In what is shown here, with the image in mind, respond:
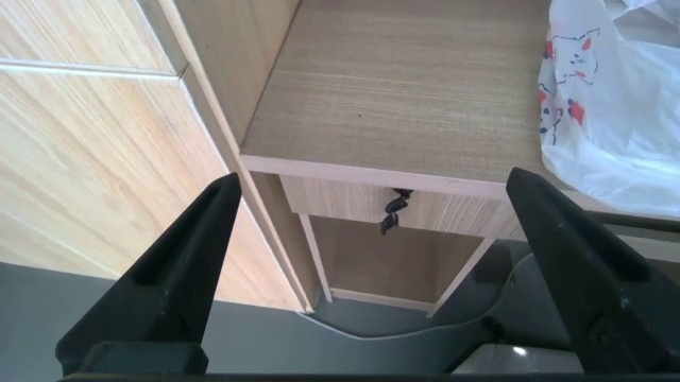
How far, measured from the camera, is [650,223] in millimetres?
375

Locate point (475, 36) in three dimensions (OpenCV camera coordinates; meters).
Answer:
(0.161, -0.191, 0.404)

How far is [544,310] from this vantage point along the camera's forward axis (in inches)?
32.69

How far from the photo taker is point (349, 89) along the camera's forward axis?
0.36m

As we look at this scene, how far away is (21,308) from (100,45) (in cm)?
101.0

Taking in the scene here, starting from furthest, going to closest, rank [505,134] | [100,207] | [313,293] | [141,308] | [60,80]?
[313,293], [100,207], [505,134], [60,80], [141,308]

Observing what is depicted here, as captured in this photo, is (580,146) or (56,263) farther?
(56,263)

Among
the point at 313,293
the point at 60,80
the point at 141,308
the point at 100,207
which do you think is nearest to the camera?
the point at 141,308

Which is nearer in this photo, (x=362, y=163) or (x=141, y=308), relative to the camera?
(x=141, y=308)

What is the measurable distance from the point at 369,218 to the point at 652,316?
34.8cm

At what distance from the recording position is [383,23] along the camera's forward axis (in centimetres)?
42.2

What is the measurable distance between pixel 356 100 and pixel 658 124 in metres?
0.24

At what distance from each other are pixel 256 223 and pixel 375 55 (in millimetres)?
240

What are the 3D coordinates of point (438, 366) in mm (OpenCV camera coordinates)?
(226, 382, 786)

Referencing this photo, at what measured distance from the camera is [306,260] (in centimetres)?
65.7

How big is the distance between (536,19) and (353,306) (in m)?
0.69

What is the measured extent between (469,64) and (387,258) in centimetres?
52.0

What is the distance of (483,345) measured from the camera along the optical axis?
799 millimetres

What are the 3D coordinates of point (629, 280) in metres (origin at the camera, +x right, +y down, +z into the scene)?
(0.071, 0.020, 0.083)

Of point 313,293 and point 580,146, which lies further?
point 313,293

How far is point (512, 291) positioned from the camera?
85.6 cm

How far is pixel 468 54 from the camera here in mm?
386

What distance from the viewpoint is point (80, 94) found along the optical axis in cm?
26.4
